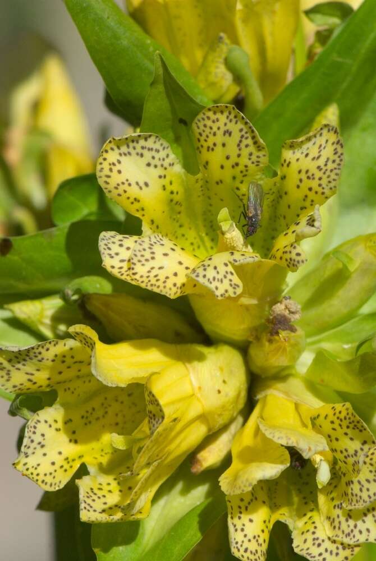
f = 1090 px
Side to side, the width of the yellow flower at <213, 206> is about 2.6cm.
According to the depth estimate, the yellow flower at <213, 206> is 12.3cm from the camera.
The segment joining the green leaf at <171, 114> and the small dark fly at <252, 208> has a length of 1.4cm.
